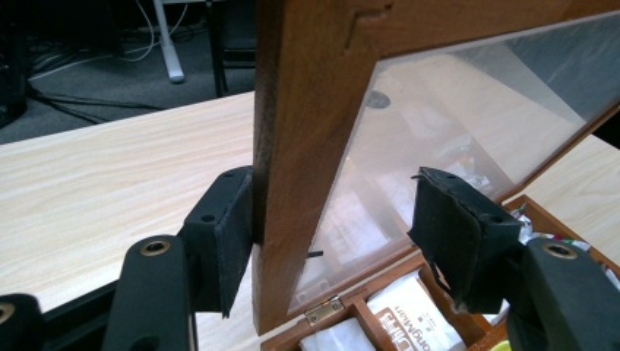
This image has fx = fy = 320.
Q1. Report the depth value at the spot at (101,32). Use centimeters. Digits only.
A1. 141.0

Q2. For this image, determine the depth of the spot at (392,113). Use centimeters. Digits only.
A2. 7.2

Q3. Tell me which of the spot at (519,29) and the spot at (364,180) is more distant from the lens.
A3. spot at (364,180)

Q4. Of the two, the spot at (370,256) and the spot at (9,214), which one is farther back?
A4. spot at (9,214)

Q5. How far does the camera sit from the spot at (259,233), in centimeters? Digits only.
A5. 8.9

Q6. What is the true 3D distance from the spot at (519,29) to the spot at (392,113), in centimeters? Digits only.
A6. 3.5

